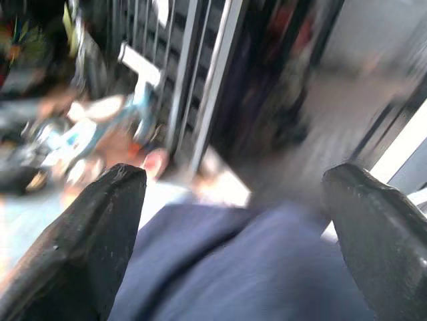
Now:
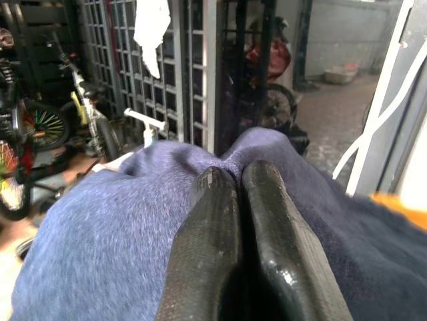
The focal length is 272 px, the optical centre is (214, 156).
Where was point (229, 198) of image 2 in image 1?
on the gripper
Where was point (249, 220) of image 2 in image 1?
on the gripper
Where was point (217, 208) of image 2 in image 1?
on the gripper
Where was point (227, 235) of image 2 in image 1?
on the gripper
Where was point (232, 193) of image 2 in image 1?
on the gripper
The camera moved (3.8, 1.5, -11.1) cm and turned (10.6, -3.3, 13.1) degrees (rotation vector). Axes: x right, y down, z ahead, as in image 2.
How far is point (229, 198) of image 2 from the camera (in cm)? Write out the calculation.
Same point in image 1: it moves with the camera, so can't triangulate
Estimated depth ≈ 7.0 cm
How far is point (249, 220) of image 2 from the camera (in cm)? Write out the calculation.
Same point in image 1: it moves with the camera, so can't triangulate
Estimated depth ≈ 7.0 cm
